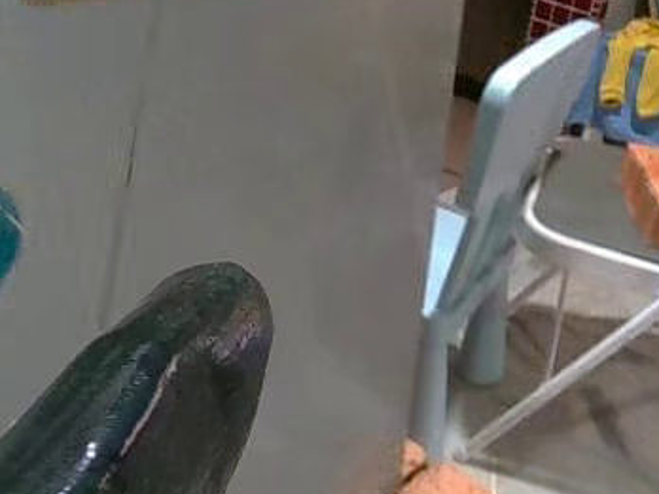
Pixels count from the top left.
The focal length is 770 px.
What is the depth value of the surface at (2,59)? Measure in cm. 29.2 cm.
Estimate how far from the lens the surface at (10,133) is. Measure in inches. 12.0 in.
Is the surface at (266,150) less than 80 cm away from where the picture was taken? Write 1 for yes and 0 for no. 1
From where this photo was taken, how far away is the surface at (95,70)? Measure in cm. 32.3 cm.
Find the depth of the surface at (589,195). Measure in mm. 1022 mm.
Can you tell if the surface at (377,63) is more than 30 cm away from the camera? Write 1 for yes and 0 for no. 1
